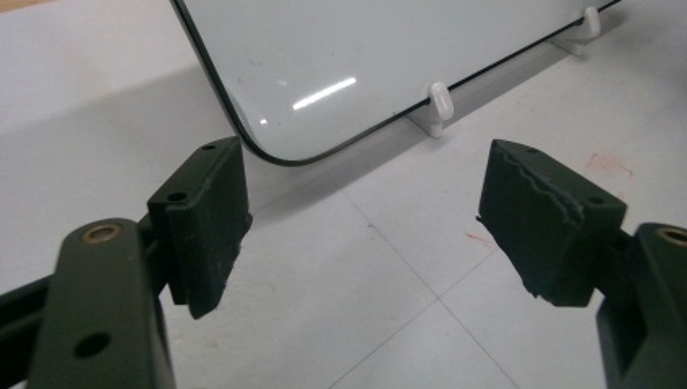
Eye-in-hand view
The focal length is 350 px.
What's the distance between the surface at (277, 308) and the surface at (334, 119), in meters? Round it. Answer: 0.10 m.
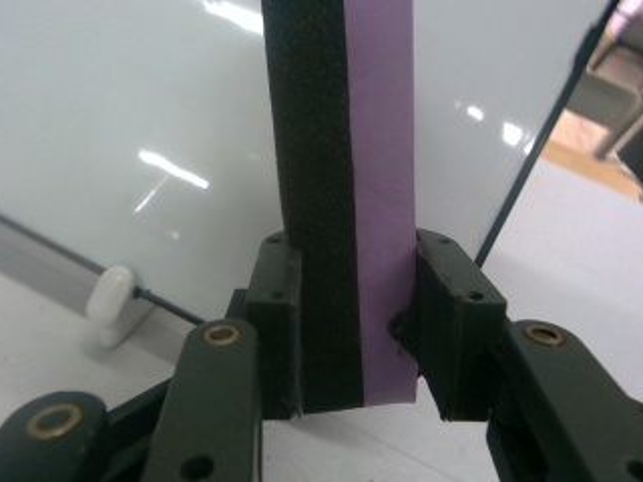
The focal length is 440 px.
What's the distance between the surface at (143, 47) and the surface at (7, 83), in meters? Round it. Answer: 0.06 m.
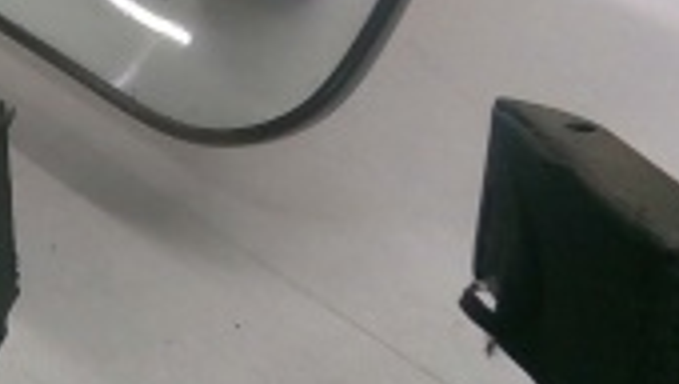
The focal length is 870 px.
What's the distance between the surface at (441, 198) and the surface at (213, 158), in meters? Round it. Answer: 0.05 m.
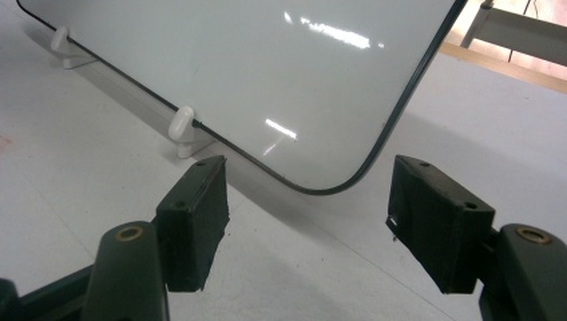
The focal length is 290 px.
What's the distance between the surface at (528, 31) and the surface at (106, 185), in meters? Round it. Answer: 1.52 m.
